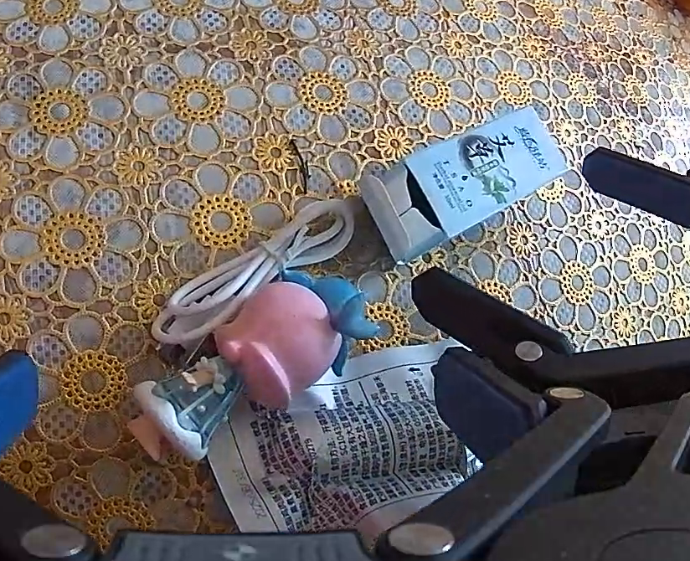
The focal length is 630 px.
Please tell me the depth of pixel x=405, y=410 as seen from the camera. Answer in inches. 7.6 in.
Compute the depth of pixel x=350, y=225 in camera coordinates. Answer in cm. 21.0 cm.
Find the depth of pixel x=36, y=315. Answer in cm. 17.2 cm.
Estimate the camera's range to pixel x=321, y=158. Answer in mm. 224 mm.
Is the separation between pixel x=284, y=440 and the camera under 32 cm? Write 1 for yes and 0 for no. 1
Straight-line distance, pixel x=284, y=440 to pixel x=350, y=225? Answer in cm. 7.4 cm.
